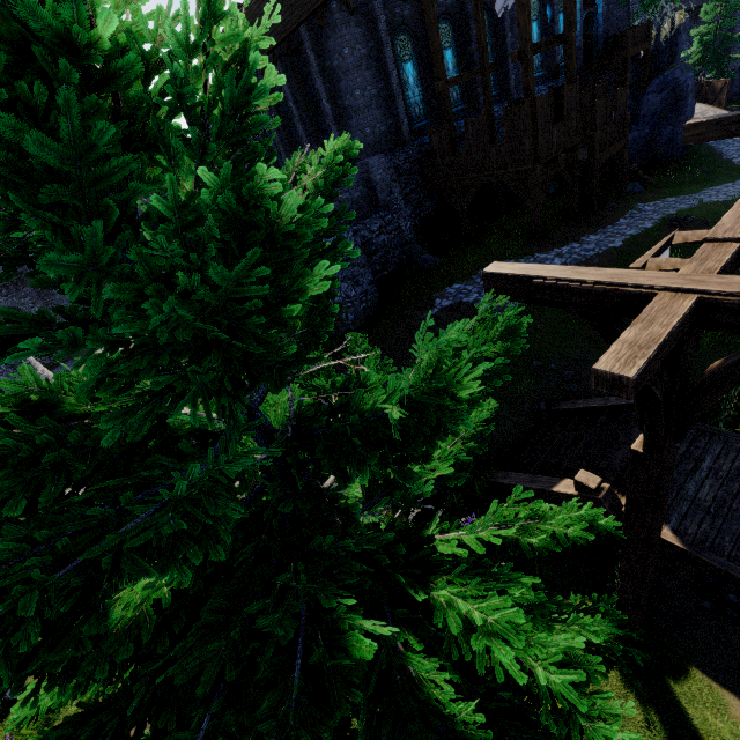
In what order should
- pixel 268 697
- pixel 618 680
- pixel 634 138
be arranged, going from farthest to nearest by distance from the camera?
pixel 634 138 > pixel 618 680 > pixel 268 697

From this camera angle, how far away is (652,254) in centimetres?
356

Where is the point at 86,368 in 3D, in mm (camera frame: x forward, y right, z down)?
(1275, -978, -6)

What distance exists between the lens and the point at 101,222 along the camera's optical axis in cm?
138

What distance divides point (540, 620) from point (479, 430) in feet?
9.37

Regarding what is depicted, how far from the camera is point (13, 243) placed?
2316 mm

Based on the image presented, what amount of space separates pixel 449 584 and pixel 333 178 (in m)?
3.30

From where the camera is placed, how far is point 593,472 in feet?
25.4

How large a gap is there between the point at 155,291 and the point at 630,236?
728 inches

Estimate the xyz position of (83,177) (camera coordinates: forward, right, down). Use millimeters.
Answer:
(1490, -1153, -775)

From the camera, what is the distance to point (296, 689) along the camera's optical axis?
153 centimetres

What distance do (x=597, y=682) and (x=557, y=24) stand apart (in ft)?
106

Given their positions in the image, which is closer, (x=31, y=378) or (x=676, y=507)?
(x=31, y=378)

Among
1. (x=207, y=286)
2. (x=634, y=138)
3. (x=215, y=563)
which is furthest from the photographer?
(x=634, y=138)

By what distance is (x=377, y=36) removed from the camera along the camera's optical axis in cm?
1633

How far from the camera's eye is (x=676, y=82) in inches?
989

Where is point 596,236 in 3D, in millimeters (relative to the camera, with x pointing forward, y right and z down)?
(15688, 9584, -5662)

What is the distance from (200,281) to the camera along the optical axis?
143cm

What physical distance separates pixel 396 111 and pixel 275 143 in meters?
9.23

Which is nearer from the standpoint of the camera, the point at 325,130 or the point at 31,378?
the point at 31,378

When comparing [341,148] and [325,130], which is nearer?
[341,148]

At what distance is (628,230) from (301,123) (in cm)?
1708

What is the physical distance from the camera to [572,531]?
3.75 m
